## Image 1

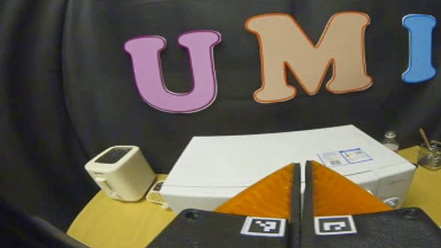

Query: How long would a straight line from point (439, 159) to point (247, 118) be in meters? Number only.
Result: 0.644
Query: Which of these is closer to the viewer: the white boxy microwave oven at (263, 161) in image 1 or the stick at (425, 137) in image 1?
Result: white boxy microwave oven
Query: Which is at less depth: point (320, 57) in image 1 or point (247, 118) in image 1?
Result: point (320, 57) in image 1
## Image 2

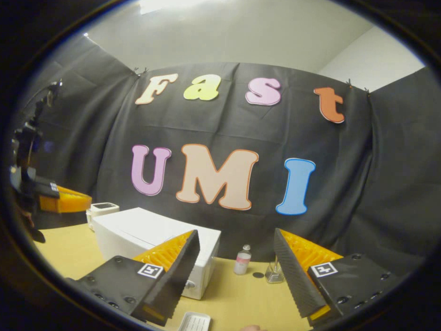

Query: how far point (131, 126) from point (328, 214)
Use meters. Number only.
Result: 1.143
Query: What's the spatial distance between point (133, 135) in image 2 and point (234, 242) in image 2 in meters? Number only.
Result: 0.815
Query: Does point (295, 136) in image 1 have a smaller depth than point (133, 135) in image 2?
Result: Yes.
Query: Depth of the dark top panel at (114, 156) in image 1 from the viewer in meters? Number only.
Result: 0.710
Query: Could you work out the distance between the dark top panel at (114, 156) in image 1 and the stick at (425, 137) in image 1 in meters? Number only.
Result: 0.965
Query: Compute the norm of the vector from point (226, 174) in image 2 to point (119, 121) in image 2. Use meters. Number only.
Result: 0.733
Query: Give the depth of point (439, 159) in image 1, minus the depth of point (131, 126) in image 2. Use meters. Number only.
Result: -0.203
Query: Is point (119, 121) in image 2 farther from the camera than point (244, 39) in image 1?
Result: Yes.
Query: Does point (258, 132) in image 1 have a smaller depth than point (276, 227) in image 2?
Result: No.
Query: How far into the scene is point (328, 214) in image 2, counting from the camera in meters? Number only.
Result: 0.526
